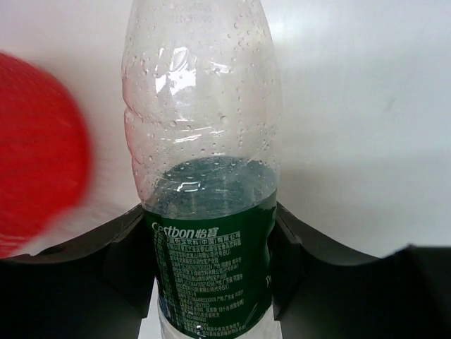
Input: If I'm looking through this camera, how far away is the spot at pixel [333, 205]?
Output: Around 9.4 inches.
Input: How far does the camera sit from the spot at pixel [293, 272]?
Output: The camera is 3.3 inches from the spot at pixel [293, 272].
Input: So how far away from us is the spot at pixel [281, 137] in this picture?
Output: The camera is 9.4 inches from the spot at pixel [281, 137].
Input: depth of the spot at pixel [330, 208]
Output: It's roughly 9.4 inches from the lens.
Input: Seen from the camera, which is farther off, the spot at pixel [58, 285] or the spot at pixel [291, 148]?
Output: The spot at pixel [291, 148] is farther.
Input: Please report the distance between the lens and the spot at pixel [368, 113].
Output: Around 8.7 inches.
